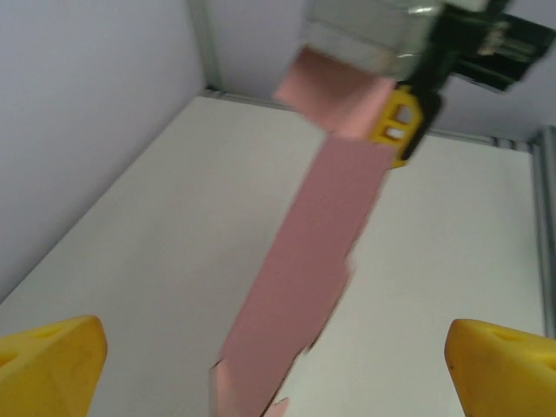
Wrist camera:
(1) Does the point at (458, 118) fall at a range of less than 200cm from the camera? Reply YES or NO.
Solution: YES
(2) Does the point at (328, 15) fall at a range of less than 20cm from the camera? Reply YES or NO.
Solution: YES
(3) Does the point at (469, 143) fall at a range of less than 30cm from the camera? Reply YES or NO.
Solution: NO
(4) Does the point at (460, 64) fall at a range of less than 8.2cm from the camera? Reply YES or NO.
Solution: NO
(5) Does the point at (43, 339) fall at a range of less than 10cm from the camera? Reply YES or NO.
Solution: YES
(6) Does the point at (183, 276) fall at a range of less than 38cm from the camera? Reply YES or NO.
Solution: NO
